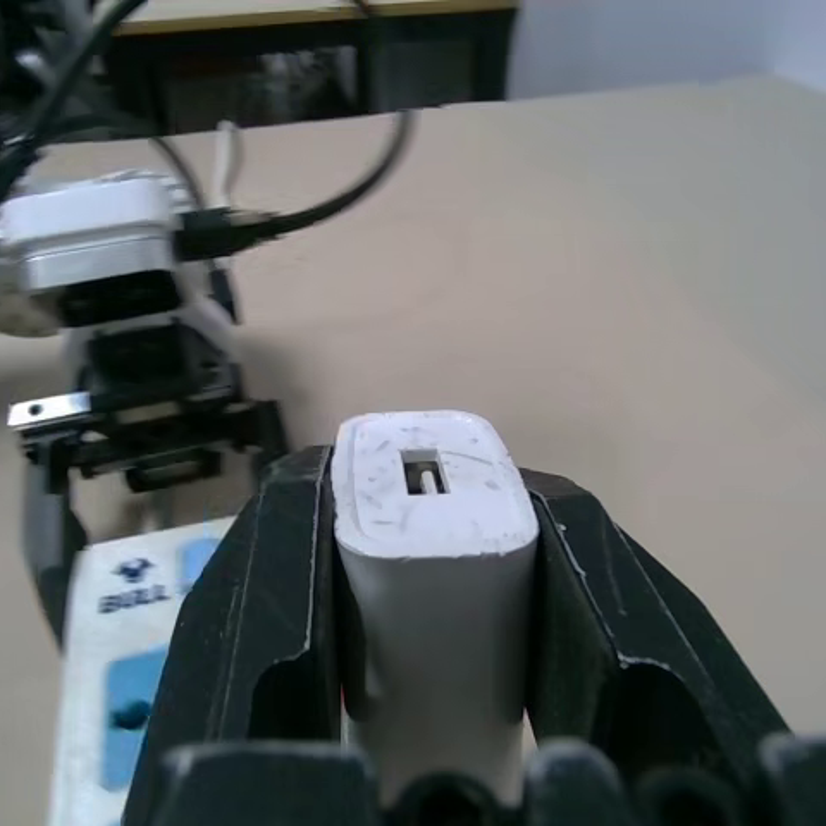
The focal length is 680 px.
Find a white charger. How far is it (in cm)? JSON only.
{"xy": [434, 520], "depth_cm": 7.2}
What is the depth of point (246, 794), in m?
0.047
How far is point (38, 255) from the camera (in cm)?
19.2
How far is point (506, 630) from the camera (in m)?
0.072
